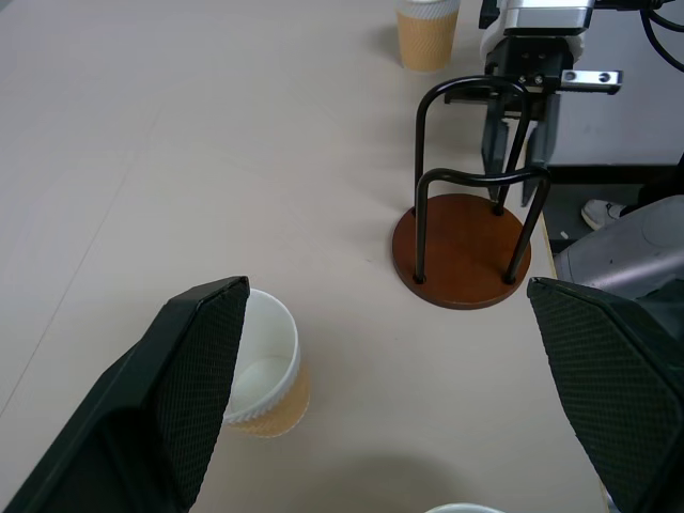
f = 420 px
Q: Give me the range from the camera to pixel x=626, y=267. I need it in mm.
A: Somewhere near 456 mm.
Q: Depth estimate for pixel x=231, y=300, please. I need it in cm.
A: 9.1 cm from the camera.
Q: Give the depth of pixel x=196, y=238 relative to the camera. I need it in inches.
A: The camera is 14.7 in from pixel x=196, y=238.
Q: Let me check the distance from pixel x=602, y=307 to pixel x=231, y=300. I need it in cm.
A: About 7.3 cm.
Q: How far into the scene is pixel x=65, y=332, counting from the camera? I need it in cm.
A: Its depth is about 34.0 cm.
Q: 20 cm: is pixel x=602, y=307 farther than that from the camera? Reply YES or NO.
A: NO.
